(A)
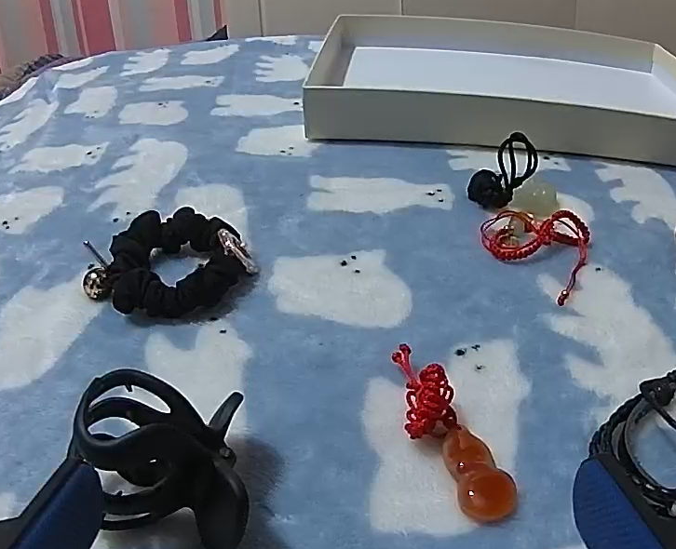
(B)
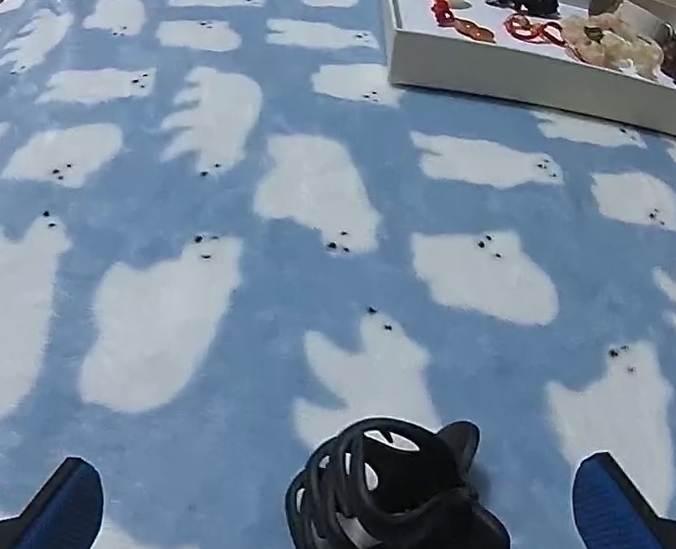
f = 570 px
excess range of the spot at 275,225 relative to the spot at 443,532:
9.7 cm
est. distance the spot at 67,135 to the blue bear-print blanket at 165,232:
9.9 cm
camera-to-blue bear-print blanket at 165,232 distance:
22.2 cm
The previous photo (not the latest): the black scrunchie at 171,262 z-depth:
25.2 cm
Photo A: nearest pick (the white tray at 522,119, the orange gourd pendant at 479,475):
the orange gourd pendant
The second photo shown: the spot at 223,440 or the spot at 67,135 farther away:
the spot at 67,135
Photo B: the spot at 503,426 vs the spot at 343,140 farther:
the spot at 343,140
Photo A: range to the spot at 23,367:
19.7 cm
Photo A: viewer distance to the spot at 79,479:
9.8 cm
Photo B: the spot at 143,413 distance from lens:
16.8 cm
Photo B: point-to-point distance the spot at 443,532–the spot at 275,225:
13.9 cm
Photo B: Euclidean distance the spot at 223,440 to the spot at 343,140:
16.4 cm
